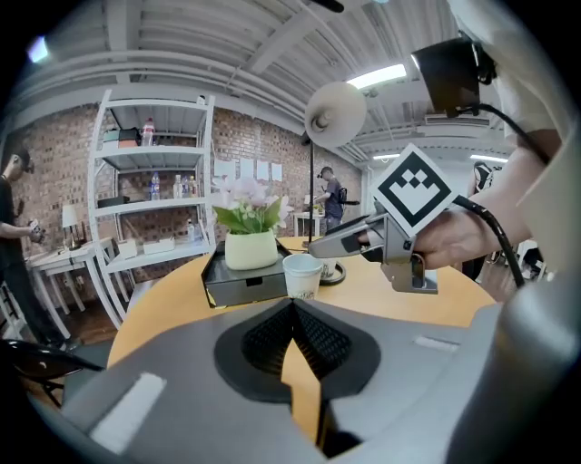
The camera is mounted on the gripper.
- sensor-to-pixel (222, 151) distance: 1.54 m.
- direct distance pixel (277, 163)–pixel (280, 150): 0.26 m.
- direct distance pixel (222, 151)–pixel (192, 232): 1.14 m.
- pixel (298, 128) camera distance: 2.35 m.
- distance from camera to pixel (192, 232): 1.14 m.
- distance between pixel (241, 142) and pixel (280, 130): 0.86 m.
